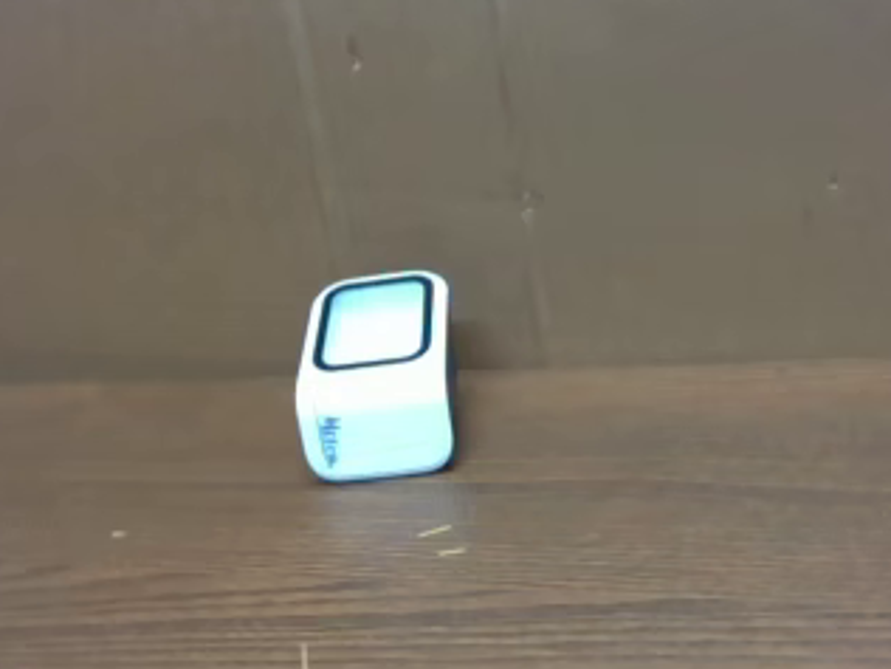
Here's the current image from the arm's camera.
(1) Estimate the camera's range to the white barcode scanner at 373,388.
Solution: I'd say 20.8 in.
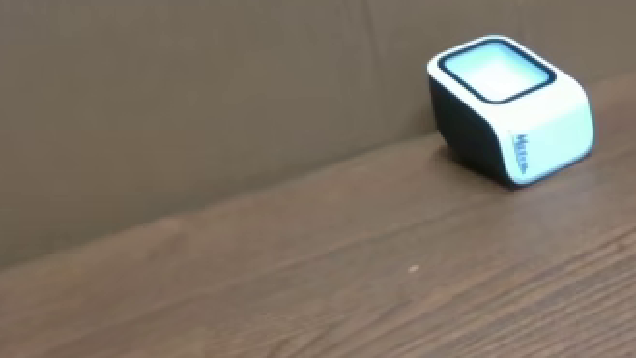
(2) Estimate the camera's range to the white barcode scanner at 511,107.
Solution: I'd say 19.1 in.
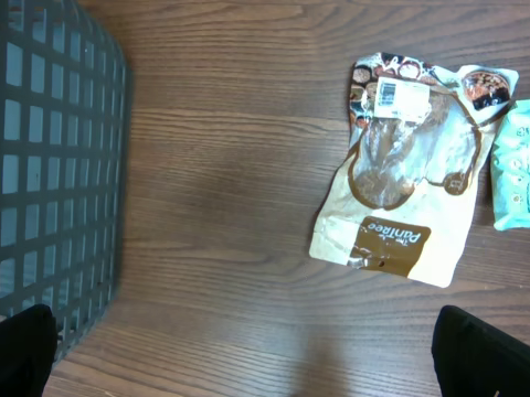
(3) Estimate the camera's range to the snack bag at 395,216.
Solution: I'd say 14.6 in.
